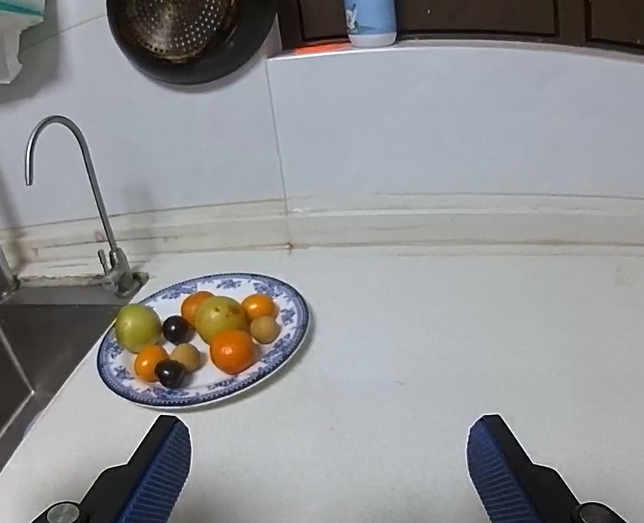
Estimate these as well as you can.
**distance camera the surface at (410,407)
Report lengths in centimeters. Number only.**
34

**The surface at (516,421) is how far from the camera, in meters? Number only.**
0.31

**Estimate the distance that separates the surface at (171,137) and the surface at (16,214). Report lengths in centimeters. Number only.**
36

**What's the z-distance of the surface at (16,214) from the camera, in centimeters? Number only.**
69

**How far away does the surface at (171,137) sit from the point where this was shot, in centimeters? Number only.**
58

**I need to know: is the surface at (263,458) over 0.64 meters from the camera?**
no

